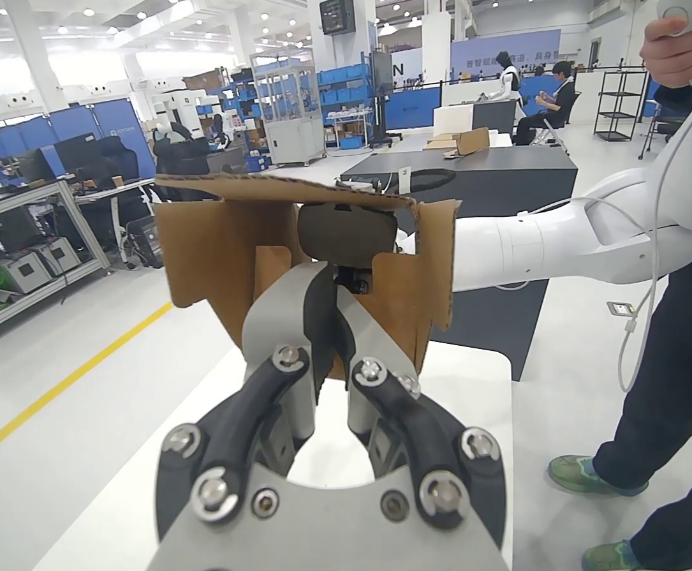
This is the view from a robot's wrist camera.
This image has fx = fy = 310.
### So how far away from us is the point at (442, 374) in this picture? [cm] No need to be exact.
The depth is 59 cm.

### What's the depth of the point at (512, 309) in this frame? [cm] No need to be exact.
Approximately 117 cm.

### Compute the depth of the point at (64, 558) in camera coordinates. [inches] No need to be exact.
Roughly 14 in from the viewpoint.

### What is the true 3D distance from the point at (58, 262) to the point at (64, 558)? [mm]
2993 mm or so.

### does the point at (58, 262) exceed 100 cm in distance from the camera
Yes

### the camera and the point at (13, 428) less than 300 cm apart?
Yes

